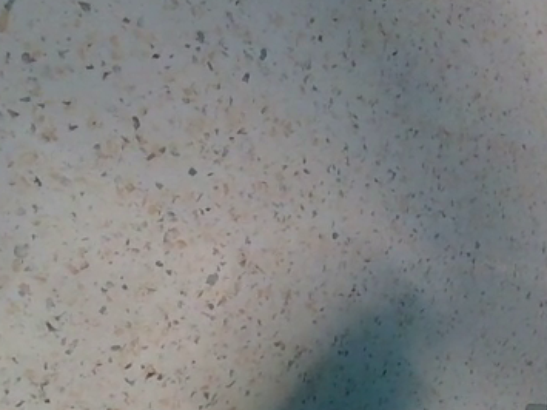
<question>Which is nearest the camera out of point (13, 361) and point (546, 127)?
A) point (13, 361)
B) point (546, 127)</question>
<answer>A)</answer>
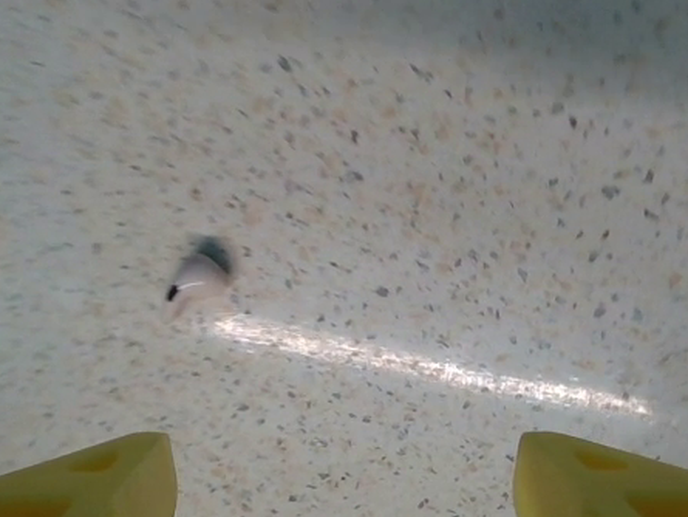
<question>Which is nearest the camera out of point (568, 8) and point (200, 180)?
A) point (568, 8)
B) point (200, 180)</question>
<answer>A)</answer>
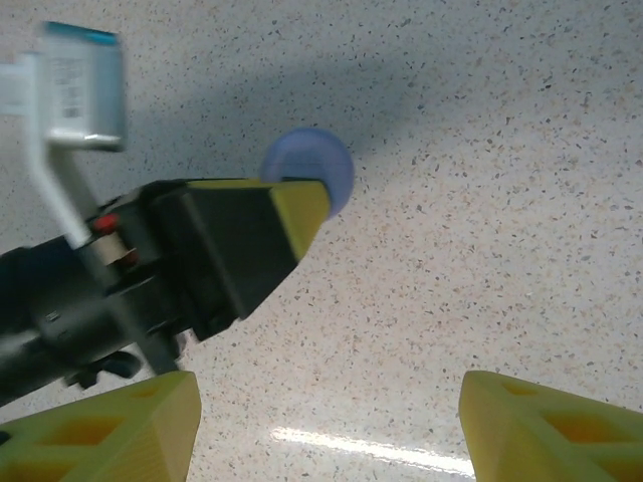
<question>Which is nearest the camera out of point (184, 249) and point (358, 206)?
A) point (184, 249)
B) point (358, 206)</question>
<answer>A)</answer>
